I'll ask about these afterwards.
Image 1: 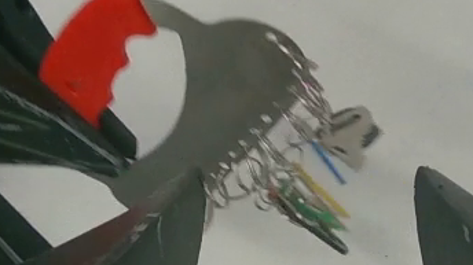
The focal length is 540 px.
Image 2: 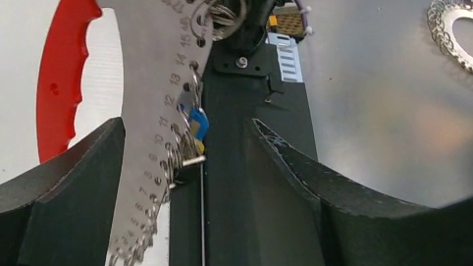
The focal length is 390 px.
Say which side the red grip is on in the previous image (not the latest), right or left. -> Left.
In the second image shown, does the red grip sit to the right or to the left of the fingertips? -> Left.
